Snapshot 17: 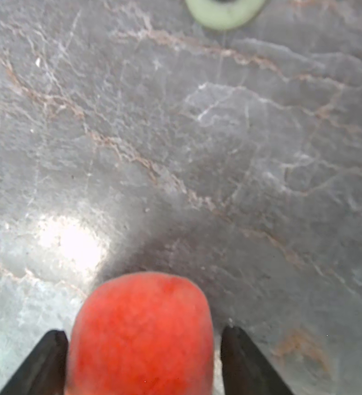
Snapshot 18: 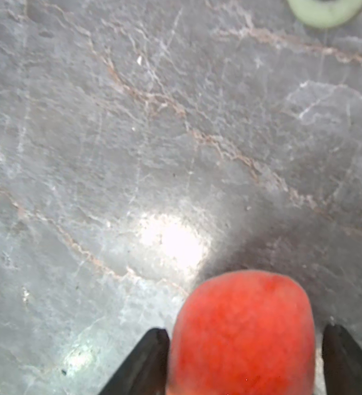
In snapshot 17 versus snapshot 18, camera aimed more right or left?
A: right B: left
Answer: A
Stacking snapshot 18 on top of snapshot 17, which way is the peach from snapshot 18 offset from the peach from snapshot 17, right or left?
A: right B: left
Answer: A
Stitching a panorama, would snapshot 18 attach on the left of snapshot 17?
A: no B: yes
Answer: B
